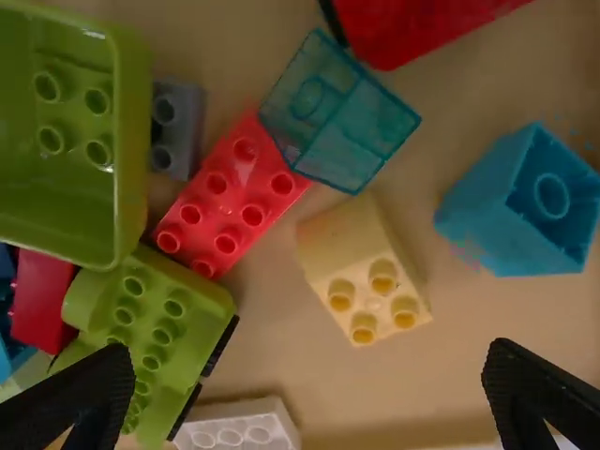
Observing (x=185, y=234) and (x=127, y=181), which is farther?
(x=185, y=234)

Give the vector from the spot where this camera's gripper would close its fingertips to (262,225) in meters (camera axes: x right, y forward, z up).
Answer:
(-0.017, 0.037, 0.036)

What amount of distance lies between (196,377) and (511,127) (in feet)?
0.47

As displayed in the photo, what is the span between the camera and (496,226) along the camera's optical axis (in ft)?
0.34

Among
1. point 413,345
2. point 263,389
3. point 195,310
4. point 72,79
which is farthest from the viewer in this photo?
point 263,389

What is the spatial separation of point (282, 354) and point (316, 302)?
0.116ft

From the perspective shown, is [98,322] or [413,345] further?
[413,345]

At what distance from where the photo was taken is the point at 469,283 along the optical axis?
14.1cm

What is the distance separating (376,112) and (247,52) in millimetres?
49

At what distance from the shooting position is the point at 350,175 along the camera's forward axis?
4.45 inches

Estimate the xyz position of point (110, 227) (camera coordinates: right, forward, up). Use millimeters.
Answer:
(-62, 114, 0)

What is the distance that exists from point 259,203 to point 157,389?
9.4 cm

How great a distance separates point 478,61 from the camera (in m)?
0.11

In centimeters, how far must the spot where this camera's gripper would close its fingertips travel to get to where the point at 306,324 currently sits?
6.7

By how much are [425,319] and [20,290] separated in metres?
0.15

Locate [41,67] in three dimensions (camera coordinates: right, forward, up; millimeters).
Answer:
(-80, 109, 48)

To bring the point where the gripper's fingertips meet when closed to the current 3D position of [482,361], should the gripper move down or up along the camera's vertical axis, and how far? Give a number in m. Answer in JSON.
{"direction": "down", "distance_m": 0.022}

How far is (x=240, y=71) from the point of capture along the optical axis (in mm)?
122

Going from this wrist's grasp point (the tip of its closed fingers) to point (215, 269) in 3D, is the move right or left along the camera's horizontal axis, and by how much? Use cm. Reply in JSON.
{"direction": "left", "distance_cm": 3.6}

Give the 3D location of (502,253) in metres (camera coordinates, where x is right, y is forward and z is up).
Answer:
(0.060, 0.113, -0.008)

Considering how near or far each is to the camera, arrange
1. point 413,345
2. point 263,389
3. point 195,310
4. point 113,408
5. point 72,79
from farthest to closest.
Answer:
point 263,389, point 413,345, point 195,310, point 72,79, point 113,408

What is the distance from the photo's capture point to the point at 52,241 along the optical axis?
0.10 metres

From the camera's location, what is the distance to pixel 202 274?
0.14m

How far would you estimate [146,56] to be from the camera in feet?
0.30

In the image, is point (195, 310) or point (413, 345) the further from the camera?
point (413, 345)

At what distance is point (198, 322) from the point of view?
135mm

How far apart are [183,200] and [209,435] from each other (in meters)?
0.13
